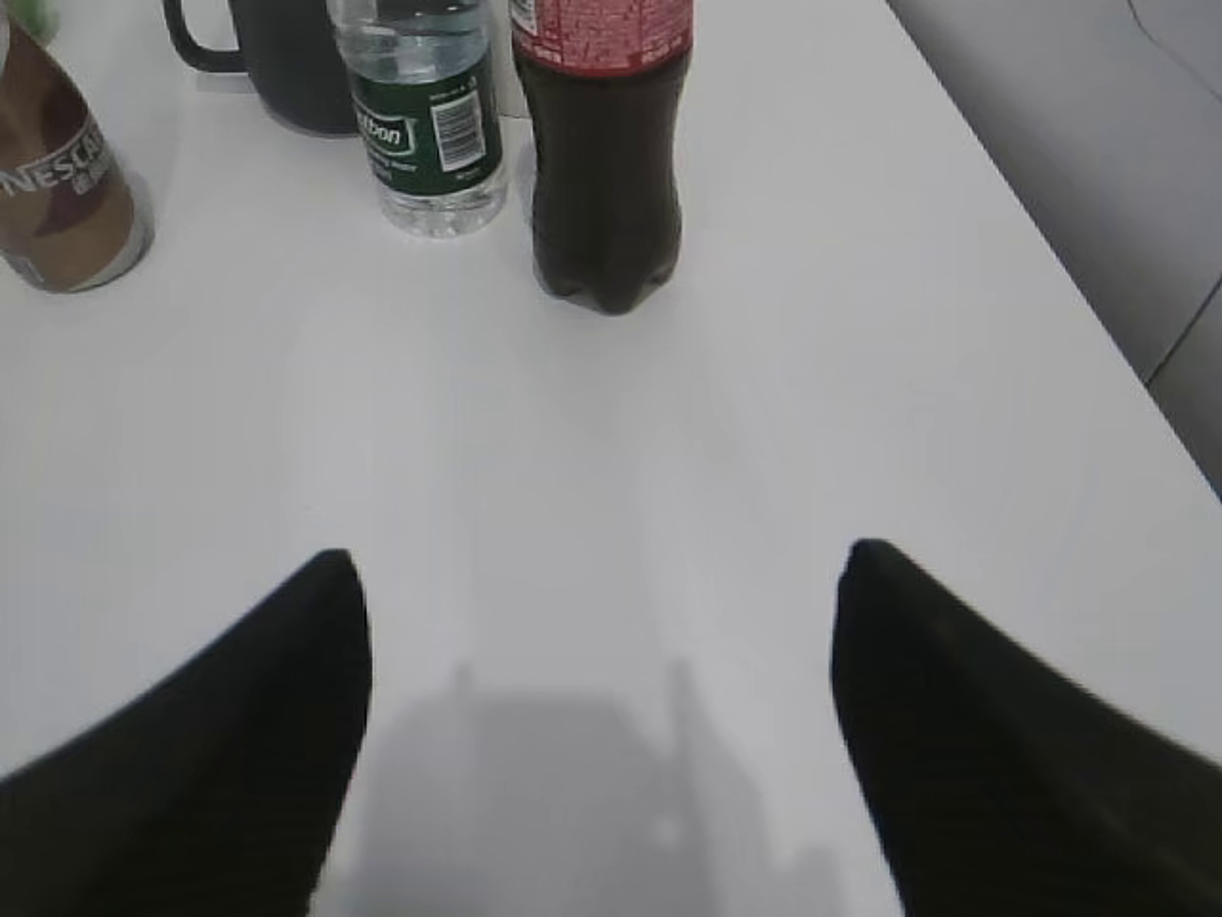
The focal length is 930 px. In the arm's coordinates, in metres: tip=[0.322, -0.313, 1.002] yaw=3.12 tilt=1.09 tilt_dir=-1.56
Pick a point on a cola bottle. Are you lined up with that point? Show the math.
Cola bottle: pixel (602, 155)
Where the gripper would land if lowered straight down: (644, 897)
Gap right in the picture ≈ -0.002 m
Gap up in the picture ≈ 0.204 m
Picture right, in the arm's axes = (cos(yaw), sin(yaw)) = (cos(3.12), sin(3.12)) = (-1.000, 0.022)
Picture up, in the arm's axes = (-sin(yaw), cos(yaw)) = (-0.022, -1.000)
Move = gap right × picture right + gap up × picture up = -0.002 × (-1.000, 0.022) + 0.204 × (-0.022, -1.000) = (-0.002, -0.204) m
New position = tip + move = (0.322, -0.313) + (-0.002, -0.204) = (0.320, -0.517) m
Length of the move = √((-0.002)² + (-0.204)²) = 0.204 m
Lined up (within 0.02 m)? 0.204 ≥ 0.02, so no
